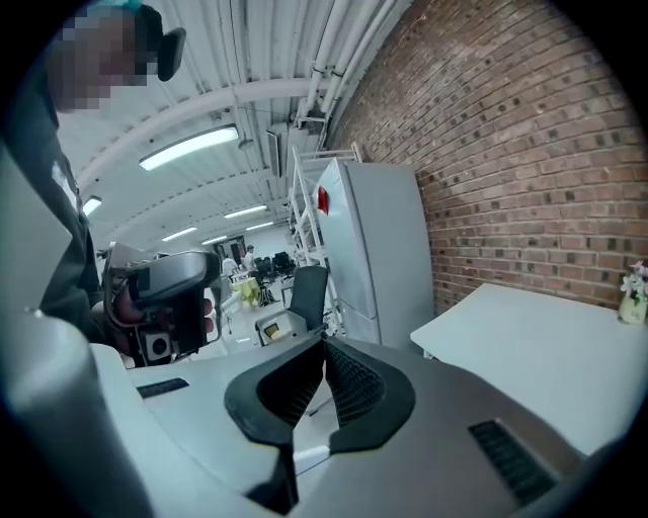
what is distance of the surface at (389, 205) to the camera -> 776 mm.
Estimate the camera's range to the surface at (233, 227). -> 3801 mm.
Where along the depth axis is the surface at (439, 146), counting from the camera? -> 637 mm.
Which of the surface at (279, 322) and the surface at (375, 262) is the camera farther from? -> The surface at (279, 322).
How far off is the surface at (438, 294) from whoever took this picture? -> 961 mm.
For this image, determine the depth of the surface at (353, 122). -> 1273 mm.
